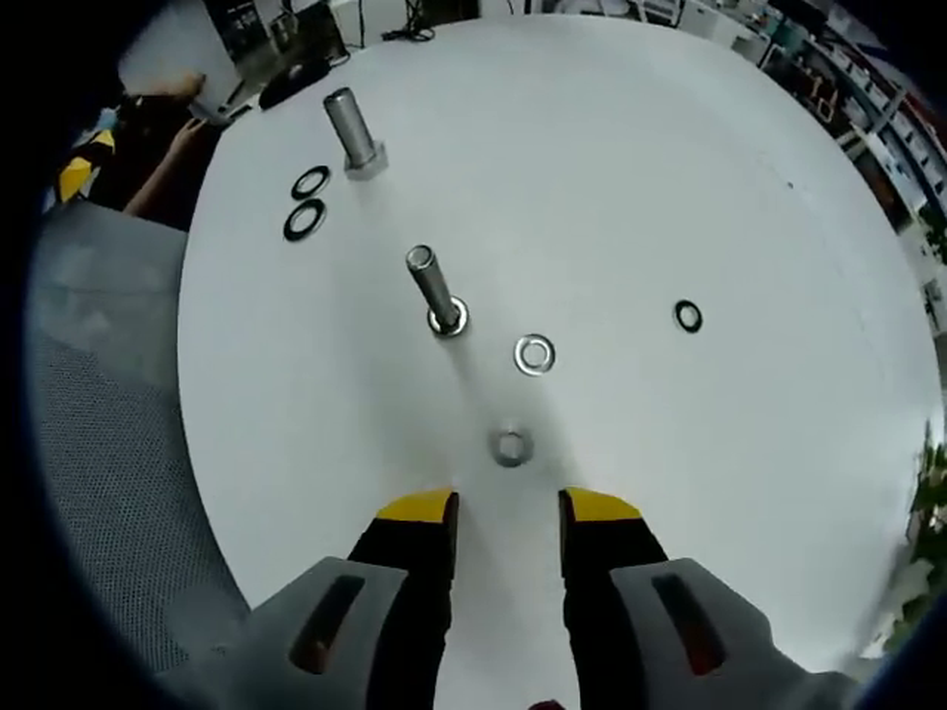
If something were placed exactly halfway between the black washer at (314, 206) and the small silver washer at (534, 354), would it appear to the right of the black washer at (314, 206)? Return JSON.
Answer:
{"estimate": "yes"}
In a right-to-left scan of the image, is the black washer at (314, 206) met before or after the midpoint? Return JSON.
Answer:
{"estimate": "after"}
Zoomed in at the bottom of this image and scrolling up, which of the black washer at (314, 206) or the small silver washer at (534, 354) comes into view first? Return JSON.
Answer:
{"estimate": "the small silver washer"}
